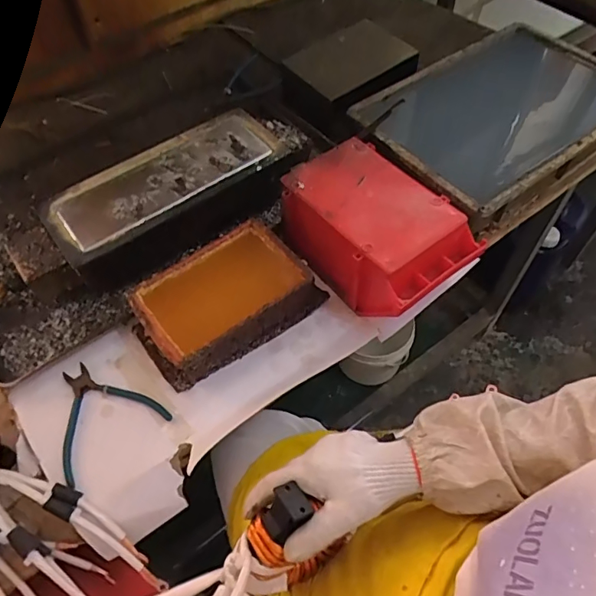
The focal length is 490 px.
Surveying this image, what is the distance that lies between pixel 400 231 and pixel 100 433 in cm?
42.8

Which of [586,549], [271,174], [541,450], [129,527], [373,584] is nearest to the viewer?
[586,549]

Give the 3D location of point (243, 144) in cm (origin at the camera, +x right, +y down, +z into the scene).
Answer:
(-8.2, -22.9, 72.7)

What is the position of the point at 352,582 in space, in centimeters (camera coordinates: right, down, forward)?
(5.2, 27.2, 46.6)

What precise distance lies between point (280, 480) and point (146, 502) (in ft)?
0.623

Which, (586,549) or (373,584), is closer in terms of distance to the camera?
(586,549)

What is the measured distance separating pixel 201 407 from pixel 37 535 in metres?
0.217

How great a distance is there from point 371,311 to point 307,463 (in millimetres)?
237

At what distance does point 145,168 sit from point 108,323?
0.755 ft

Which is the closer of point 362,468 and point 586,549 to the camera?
point 586,549

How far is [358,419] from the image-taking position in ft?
4.105

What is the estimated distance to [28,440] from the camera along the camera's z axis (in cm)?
57.0

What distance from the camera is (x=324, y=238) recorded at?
62.5 centimetres

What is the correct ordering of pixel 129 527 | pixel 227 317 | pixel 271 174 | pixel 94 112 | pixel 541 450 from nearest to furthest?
pixel 541 450, pixel 129 527, pixel 227 317, pixel 271 174, pixel 94 112

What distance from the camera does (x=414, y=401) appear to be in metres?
1.405

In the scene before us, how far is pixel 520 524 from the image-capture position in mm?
290

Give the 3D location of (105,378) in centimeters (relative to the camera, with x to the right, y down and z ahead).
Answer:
(-24.2, 10.1, 61.3)

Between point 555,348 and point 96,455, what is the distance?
4.468 feet

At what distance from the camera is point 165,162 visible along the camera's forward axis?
27.97 inches

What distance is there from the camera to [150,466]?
0.548 metres

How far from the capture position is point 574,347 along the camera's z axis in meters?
1.484

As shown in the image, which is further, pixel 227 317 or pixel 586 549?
pixel 227 317

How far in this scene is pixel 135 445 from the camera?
564mm
